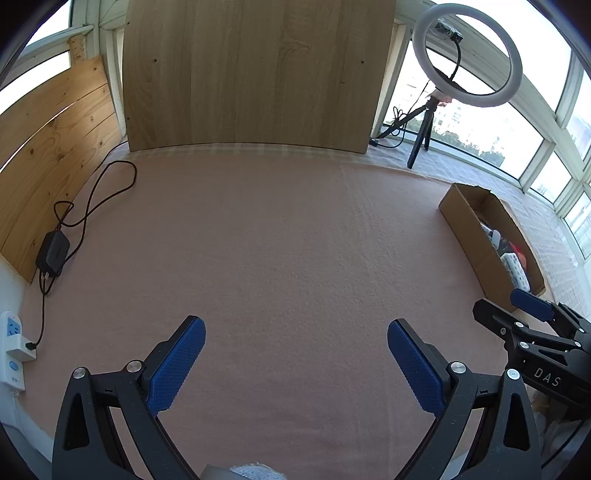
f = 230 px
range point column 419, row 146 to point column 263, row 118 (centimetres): 36.1
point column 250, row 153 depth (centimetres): 41.1
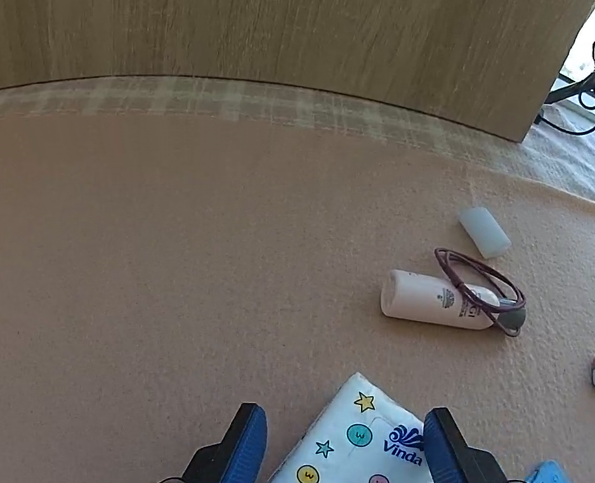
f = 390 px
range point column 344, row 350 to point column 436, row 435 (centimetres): 6.6
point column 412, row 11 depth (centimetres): 22.4
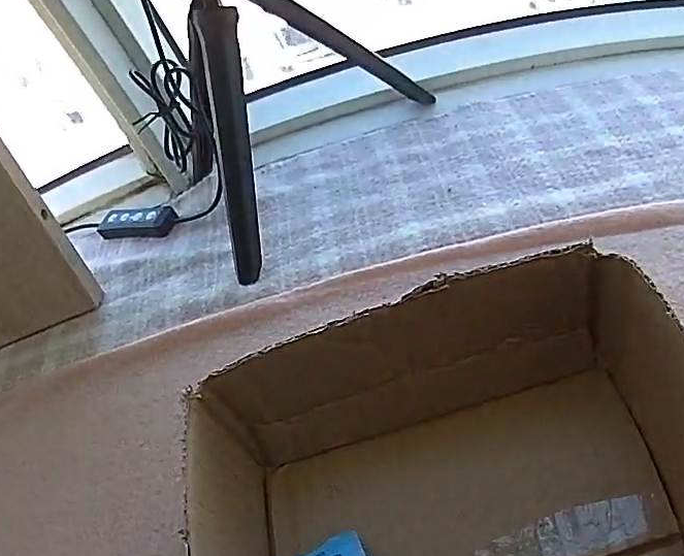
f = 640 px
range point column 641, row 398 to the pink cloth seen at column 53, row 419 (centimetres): 31.4
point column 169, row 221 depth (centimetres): 44.4
